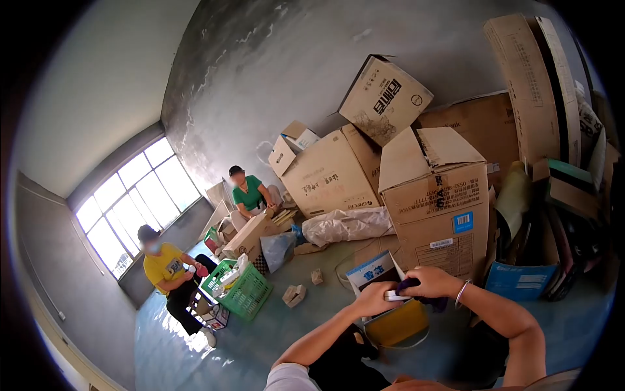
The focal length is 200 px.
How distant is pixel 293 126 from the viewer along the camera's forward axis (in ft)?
4.967

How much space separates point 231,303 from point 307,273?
0.557 m

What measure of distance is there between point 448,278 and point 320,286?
3.160ft

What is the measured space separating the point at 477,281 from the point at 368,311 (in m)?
0.525

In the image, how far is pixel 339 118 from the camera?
1.652 meters

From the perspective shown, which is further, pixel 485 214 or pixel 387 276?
pixel 387 276

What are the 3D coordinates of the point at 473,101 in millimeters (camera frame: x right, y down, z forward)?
(915, -639, 813)

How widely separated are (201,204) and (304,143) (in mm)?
4237

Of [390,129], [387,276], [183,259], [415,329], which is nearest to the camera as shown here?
[415,329]

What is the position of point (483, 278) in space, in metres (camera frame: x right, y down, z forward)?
(0.612, 0.264, 0.535)

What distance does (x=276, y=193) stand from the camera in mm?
2377

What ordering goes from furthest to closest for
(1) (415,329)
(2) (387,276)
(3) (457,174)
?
1. (2) (387,276)
2. (1) (415,329)
3. (3) (457,174)

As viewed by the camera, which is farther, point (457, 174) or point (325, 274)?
point (325, 274)

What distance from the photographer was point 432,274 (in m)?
0.345

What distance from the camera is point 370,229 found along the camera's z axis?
3.998 feet

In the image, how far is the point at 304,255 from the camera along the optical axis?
5.106 feet

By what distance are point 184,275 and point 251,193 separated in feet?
4.097

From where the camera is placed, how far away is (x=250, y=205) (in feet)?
7.225

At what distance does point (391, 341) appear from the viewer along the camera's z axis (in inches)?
23.90

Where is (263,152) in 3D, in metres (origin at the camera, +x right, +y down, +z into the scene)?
(-0.699, -0.673, 2.318)

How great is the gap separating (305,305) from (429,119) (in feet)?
4.500

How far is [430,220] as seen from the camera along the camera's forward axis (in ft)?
1.641

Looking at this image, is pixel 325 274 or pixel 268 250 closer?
pixel 325 274
